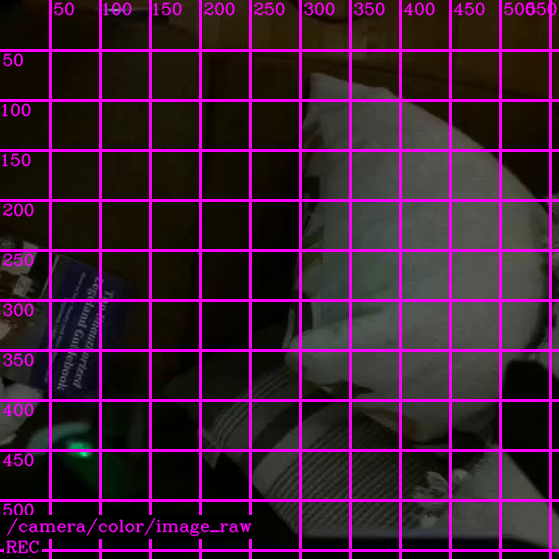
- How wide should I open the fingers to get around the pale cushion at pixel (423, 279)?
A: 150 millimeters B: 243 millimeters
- B
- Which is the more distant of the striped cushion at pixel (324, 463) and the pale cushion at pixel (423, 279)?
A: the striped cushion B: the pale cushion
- A
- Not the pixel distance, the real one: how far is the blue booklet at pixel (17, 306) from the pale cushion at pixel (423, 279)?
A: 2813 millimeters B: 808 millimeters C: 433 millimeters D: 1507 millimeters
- C
